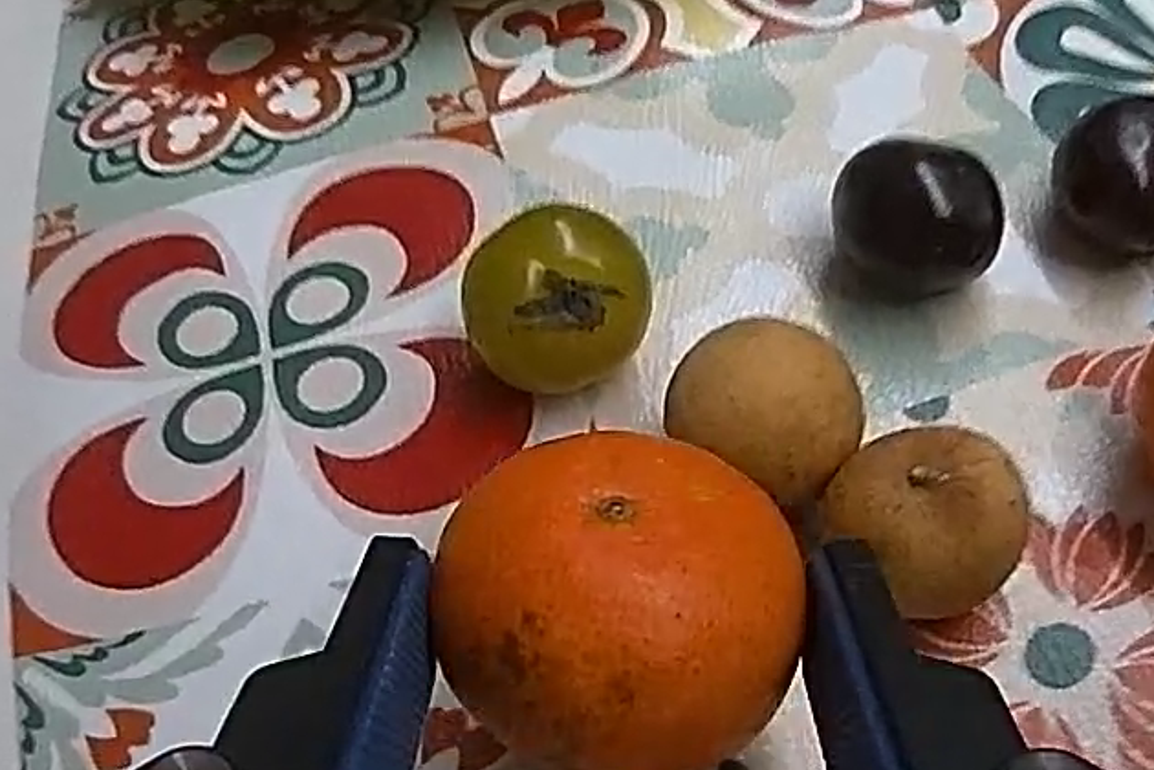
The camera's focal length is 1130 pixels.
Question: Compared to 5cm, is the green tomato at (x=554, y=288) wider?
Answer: Nope

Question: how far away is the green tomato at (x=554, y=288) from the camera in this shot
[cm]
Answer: 16.1cm

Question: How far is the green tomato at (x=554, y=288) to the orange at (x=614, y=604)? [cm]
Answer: 6.3cm

